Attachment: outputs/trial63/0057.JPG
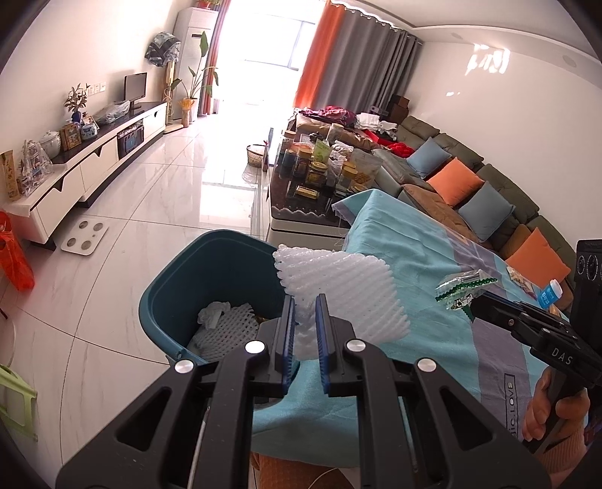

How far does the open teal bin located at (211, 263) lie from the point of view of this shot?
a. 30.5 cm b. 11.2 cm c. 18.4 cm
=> a
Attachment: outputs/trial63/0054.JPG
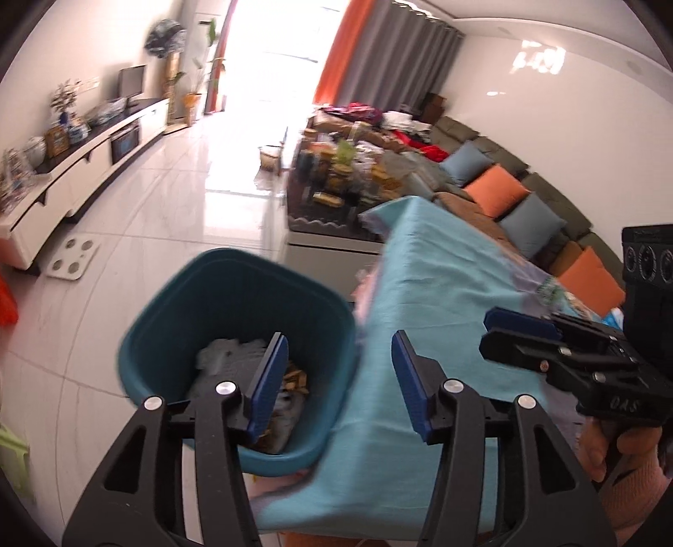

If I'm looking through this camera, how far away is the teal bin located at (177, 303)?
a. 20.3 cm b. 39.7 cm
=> a
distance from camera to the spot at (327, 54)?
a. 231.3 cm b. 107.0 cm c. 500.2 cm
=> a
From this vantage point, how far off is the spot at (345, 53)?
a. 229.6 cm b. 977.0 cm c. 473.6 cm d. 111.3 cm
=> a
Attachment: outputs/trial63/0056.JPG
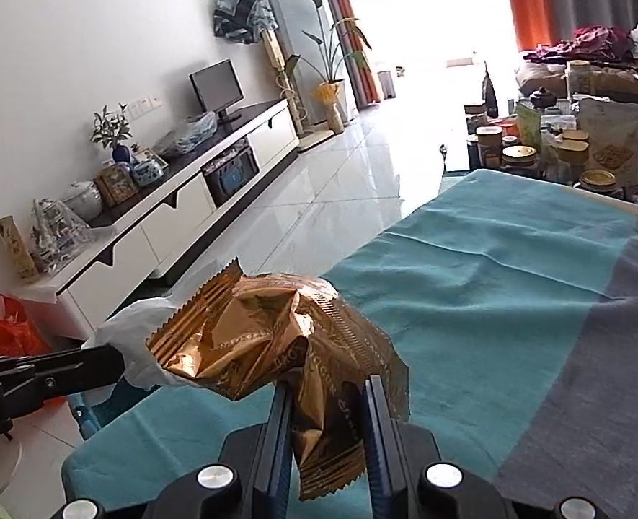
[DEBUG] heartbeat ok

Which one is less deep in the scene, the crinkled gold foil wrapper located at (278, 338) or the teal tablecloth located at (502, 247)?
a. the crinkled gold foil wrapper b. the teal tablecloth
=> a
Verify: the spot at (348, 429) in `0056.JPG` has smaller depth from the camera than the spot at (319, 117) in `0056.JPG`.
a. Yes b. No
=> a
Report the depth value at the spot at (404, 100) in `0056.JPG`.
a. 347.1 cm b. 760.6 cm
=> a
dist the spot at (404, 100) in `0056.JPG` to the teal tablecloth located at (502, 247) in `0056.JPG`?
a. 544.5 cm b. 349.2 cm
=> b
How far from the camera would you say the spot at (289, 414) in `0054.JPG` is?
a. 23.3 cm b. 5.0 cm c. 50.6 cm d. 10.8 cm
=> a
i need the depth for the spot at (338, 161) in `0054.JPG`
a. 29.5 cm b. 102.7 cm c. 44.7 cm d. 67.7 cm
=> b
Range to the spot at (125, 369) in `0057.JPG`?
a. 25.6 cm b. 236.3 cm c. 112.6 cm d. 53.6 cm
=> d
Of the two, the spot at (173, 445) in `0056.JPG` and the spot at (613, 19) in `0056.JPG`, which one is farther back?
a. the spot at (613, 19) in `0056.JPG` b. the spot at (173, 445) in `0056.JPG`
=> a
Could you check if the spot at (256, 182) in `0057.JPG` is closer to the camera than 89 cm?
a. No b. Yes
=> a
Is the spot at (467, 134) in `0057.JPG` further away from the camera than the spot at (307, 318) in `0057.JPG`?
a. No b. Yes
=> b
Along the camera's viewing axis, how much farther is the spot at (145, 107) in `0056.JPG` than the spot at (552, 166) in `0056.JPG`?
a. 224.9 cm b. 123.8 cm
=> b
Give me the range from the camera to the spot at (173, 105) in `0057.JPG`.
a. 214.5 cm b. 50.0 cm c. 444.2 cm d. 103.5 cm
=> a
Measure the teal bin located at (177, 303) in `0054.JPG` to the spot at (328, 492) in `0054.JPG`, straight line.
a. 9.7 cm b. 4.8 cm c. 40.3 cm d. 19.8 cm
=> d
